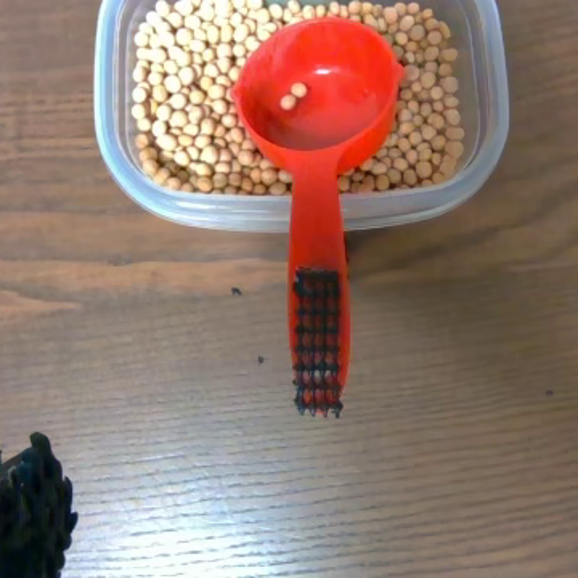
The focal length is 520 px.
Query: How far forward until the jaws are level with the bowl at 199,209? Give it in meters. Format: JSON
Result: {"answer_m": 0.116}
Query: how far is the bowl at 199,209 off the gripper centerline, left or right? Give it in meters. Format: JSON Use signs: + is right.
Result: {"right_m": -0.040}
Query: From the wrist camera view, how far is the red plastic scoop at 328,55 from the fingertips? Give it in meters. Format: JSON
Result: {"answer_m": 0.187}
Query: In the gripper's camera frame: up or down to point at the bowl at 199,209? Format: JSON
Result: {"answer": "up"}
